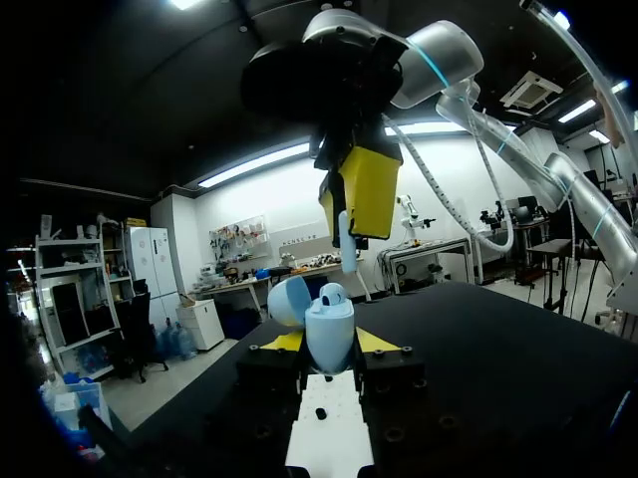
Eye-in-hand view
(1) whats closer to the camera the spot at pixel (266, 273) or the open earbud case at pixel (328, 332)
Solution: The open earbud case at pixel (328, 332)
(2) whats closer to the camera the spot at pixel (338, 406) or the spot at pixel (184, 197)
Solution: The spot at pixel (338, 406)
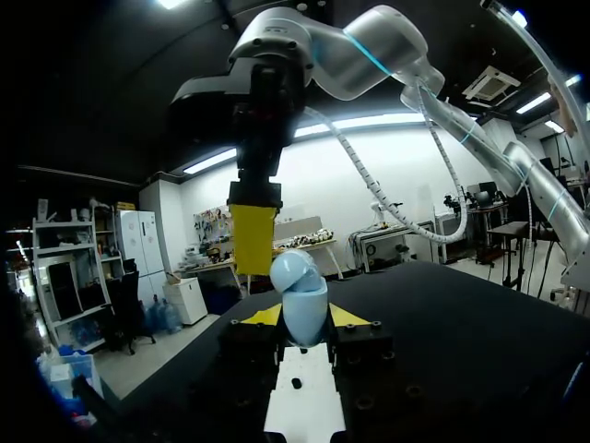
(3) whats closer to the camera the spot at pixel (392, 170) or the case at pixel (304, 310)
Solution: The case at pixel (304, 310)
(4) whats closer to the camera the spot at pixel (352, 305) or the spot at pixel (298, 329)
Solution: The spot at pixel (298, 329)
